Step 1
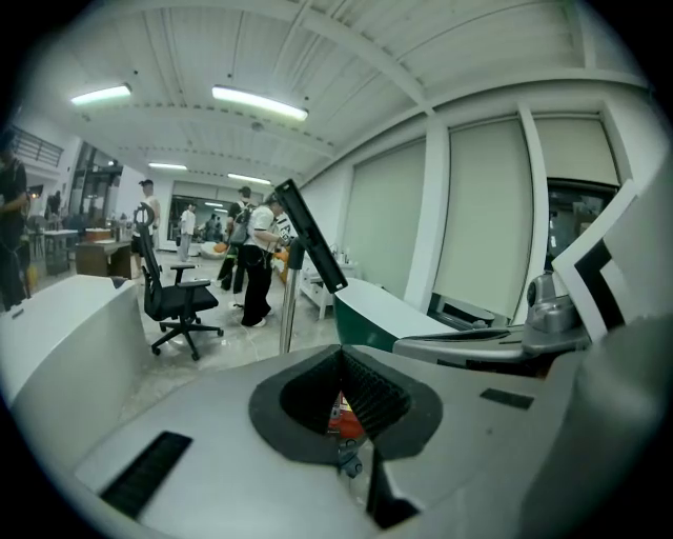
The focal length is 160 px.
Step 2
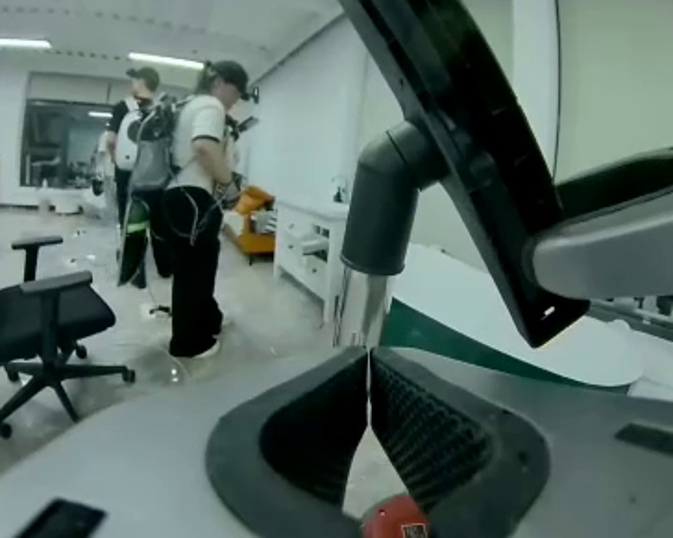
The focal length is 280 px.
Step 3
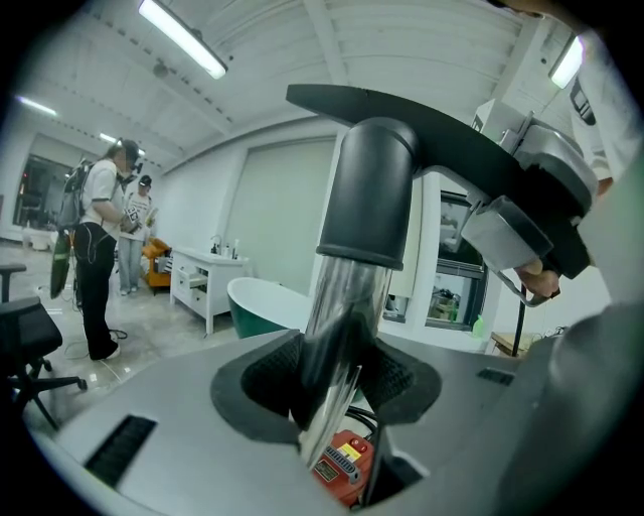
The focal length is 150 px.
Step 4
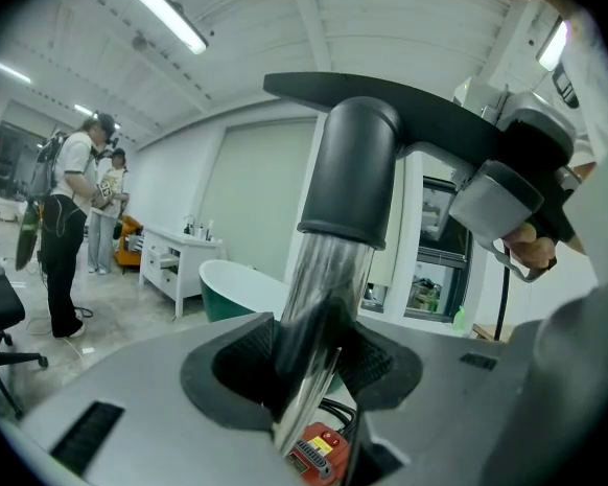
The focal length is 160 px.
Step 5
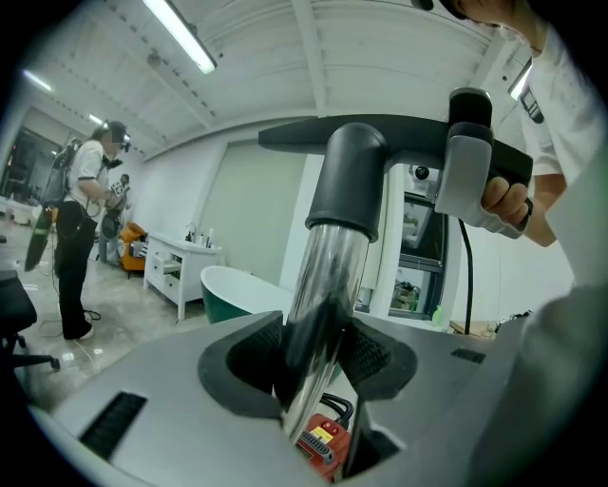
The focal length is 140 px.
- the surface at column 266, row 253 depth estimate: 1.69 m
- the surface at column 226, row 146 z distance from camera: 2.10 m
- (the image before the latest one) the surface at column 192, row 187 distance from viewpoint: 1.94 m
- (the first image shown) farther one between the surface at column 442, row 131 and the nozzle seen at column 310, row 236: the surface at column 442, row 131
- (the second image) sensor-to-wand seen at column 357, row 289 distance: 0.16 m
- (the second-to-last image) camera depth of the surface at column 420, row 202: 1.18 m
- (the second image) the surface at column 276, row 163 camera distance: 3.72 m
